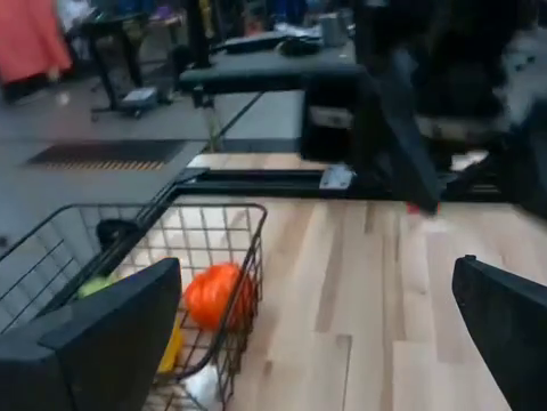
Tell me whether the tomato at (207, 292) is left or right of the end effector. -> left
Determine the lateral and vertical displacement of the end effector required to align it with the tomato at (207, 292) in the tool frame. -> left by 9.8 centimeters, down by 17.1 centimeters
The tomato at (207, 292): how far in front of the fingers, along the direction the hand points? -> 25.7 centimeters
